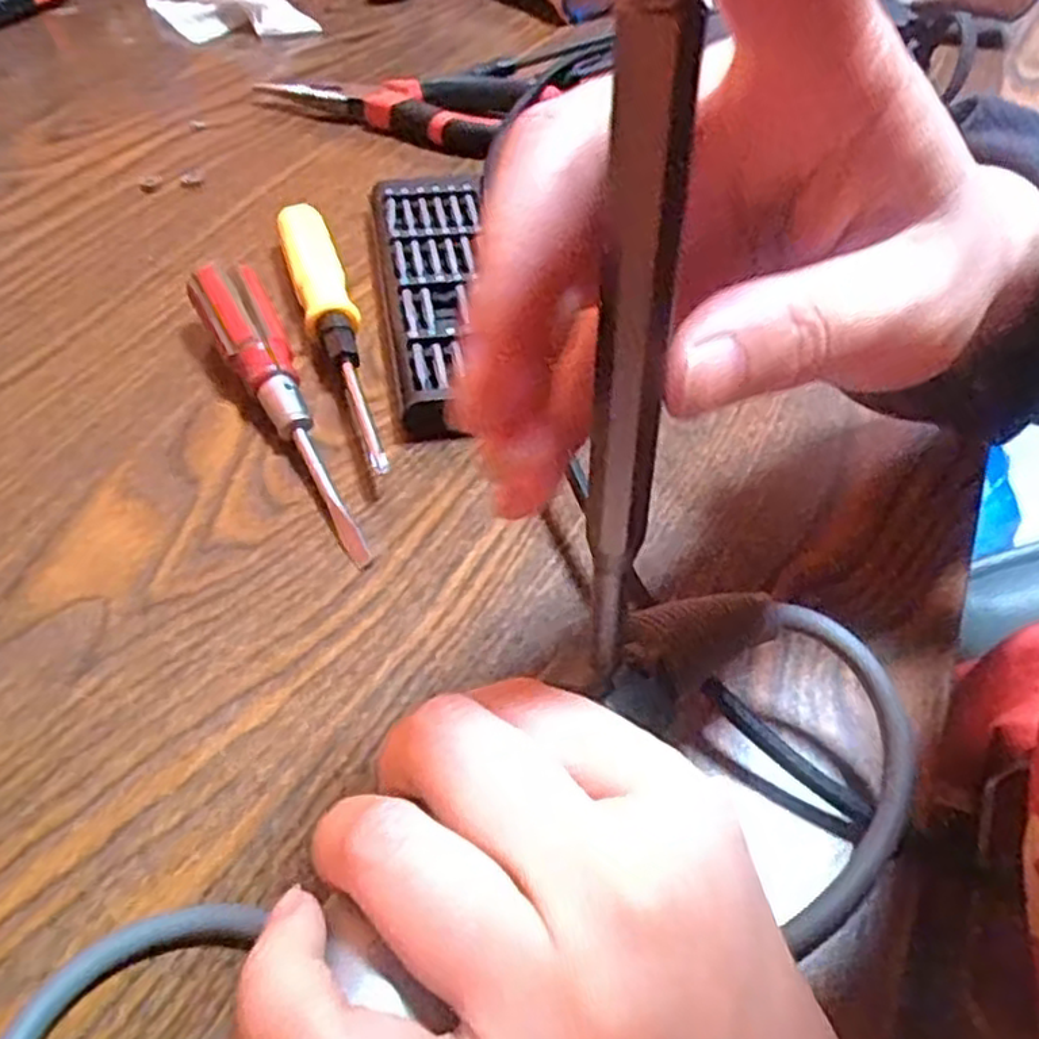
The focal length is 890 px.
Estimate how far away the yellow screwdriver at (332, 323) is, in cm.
33.5
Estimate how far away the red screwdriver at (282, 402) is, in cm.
29.7
